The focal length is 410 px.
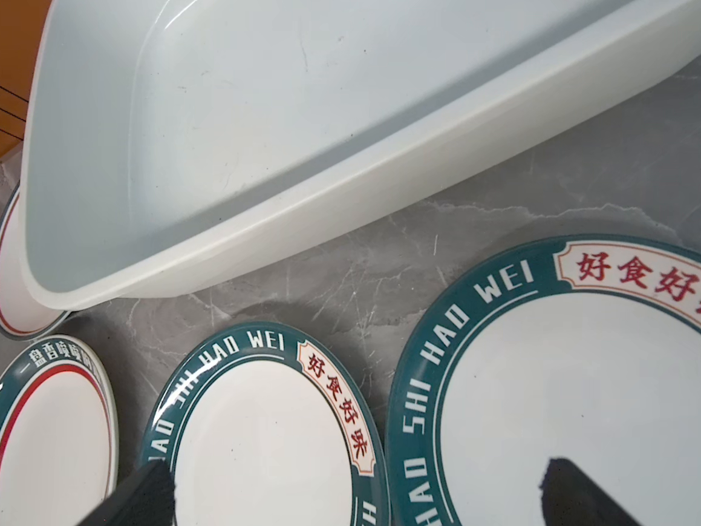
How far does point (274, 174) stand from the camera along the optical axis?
11.92 inches

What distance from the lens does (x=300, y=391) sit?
0.249 meters

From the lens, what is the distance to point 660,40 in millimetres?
146

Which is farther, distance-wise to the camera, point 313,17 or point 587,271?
point 313,17

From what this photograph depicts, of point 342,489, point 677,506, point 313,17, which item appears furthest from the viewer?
point 313,17

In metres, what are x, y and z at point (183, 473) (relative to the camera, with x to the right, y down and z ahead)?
(-0.111, 0.130, 0.276)

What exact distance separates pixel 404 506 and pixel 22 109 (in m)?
0.628

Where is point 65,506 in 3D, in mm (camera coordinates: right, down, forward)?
(-227, 180, 333)

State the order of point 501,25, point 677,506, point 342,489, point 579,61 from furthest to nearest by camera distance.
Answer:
point 501,25 → point 342,489 → point 677,506 → point 579,61

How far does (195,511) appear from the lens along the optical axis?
0.877 feet

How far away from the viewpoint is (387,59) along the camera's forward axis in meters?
0.278

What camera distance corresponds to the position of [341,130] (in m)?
0.283

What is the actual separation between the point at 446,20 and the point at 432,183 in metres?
0.126

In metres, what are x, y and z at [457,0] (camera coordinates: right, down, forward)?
(0.071, -0.162, 0.262)

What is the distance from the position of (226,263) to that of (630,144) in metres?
0.218

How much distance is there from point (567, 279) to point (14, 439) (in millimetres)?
460

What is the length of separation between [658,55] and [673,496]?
0.164 m

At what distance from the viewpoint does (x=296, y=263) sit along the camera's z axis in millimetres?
281

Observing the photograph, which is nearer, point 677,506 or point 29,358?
point 677,506

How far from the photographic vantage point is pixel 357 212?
8.41 inches

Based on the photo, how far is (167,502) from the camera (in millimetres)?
97

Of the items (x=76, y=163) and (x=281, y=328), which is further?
(x=76, y=163)

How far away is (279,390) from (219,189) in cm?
15.7
